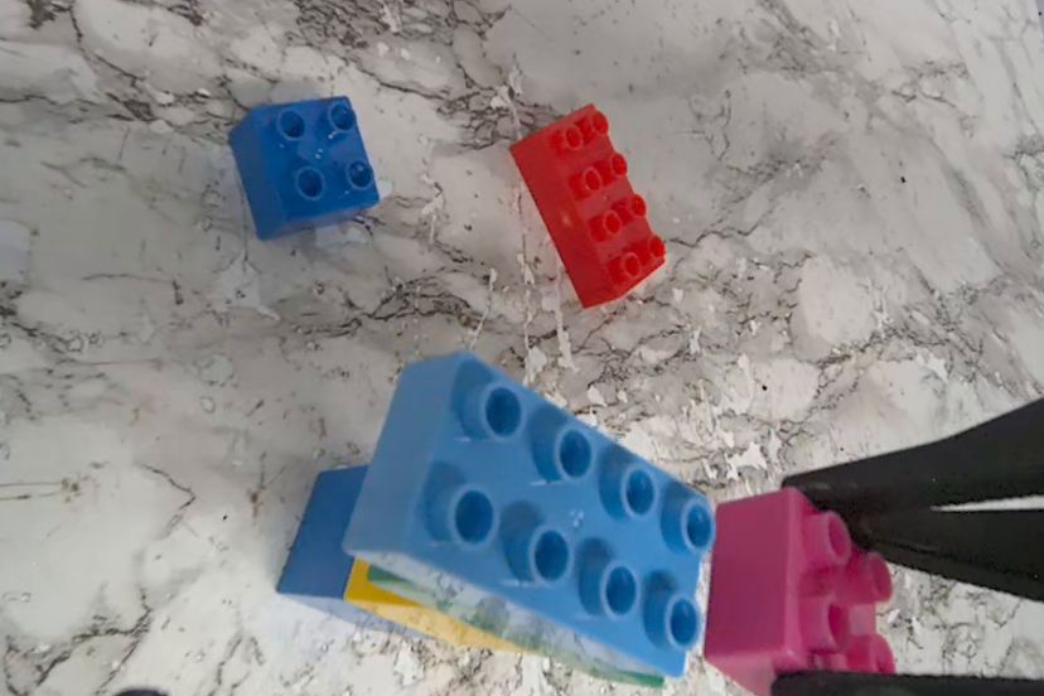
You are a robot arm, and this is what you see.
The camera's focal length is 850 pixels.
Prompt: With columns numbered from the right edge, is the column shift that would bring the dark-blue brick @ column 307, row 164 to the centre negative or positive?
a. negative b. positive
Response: a.

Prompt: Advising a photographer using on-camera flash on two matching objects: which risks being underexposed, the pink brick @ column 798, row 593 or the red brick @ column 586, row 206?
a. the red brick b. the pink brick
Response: a.

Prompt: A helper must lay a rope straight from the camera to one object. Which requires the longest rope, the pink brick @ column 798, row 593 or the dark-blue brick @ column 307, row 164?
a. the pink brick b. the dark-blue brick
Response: b.

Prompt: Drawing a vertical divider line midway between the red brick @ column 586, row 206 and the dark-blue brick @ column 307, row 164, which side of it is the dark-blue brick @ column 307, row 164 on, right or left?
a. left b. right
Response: a.

